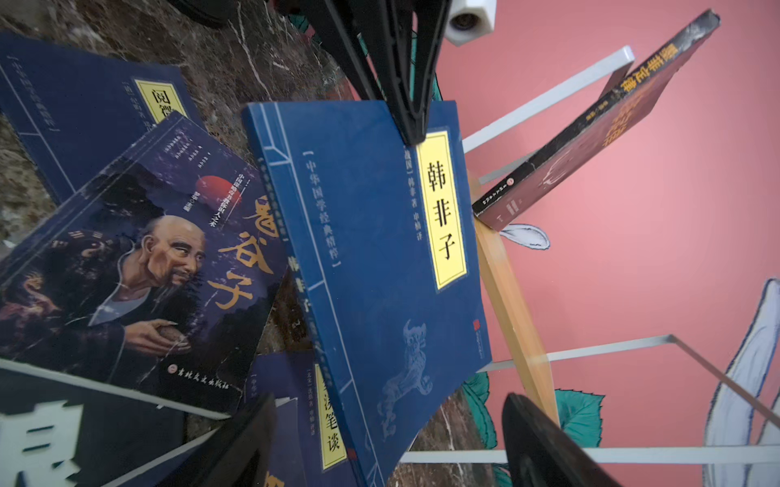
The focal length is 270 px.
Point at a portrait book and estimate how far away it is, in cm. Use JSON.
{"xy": [139, 285], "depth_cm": 18.2}
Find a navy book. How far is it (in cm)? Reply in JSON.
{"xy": [372, 203], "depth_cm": 13.9}
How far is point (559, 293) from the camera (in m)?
0.555
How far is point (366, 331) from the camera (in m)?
0.140
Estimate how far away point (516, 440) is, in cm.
8.2
